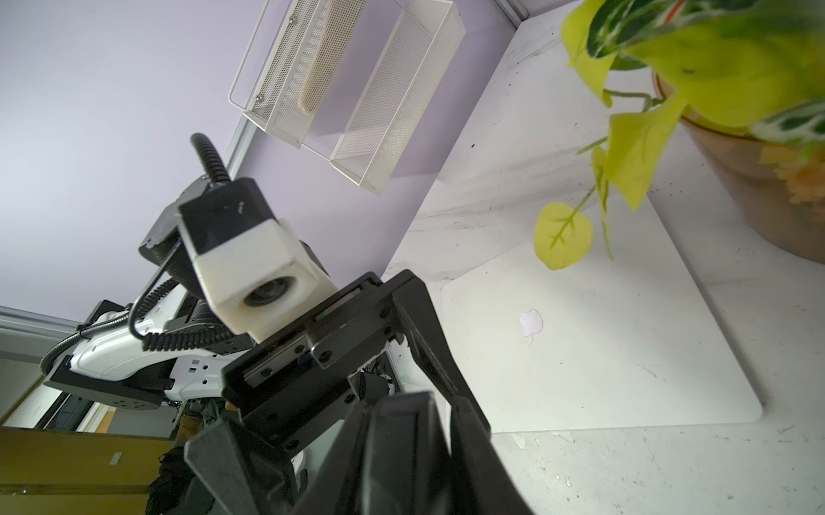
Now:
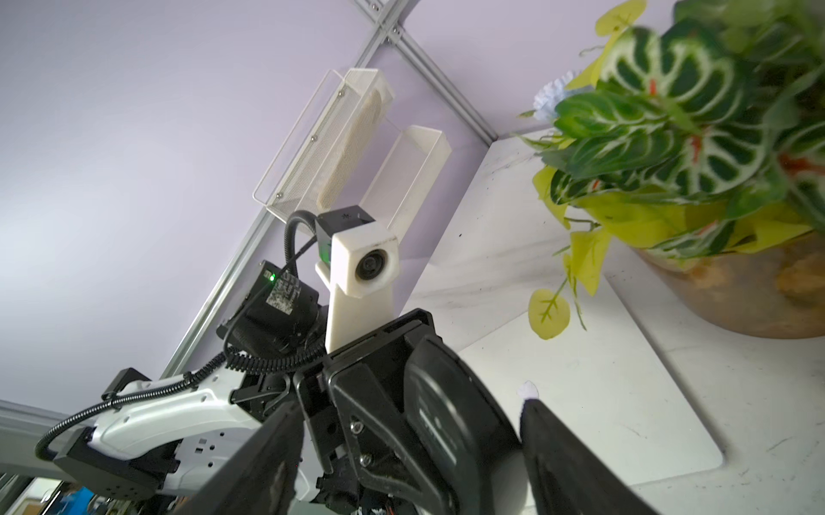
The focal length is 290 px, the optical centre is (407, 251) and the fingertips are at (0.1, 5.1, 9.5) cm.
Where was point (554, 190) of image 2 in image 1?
[593, 37]
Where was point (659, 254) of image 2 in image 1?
[769, 138]
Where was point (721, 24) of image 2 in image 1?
out of view
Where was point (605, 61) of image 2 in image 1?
out of view
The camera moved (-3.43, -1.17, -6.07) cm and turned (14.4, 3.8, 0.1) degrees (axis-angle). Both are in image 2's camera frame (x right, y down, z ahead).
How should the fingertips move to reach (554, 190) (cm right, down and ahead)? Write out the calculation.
In image 1: (593, 37)
Lens distortion: small
With the camera's turn undone = (593, 37) rotated by (-14.4, -3.8, -0.1) degrees = (545, 139)
Parallax in y = 139 - 190 = -51 px
Pixels from centre = 139 - 251 = -112 px
Depth = (focal length · move down - pixels from centre · move ahead) / parallax = (290 · (-1.17) - (-112) · (-6.07)) / (-51) = (-339.3 - 679.84) / (-51) = -1019.14 / (-51) = 20.0 cm
Right of the camera ≈ 10.1 cm
Down from the camera ≈ -3.9 cm
From the fingertips = (right, down, depth) - fingertips = (10.1, -3.9, 20.0) - (0.1, 5.1, 9.5) = (10.0, -9.0, 10.5) cm
Would the fingertips close on that exact spot? no
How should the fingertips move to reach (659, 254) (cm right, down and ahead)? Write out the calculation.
In image 1: (769, 138)
Lens distortion: small
With the camera's turn undone = (769, 138) rotated by (-14.4, -3.8, -0.1) degrees = (705, 220)
Parallax in x = 705 - 659 = 46 px
Pixels from centre = 705 - 407 = 298 px
Depth = (focal length · move right - pixels from centre · move ahead) / parallax = (290 · (-3.43) - 298 · (-6.07)) / 46 = (-994.7 - (-1808.86)) / 46 = 814.16 / 46 = 17.7 cm
Right of the camera = (x - centre x) · depth / focal length = (659 - 407) · 17.7 / 290 = 15.4 cm
Down from the camera = (y - centre y) · depth / focal length = (254 - 251) · 17.7 / 290 = 0.2 cm
From the fingertips = (right, down, depth) - fingertips = (15.4, 0.2, 17.7) - (0.1, 5.1, 9.5) = (15.3, -4.9, 8.2) cm
Would the fingertips close on that exact spot? no
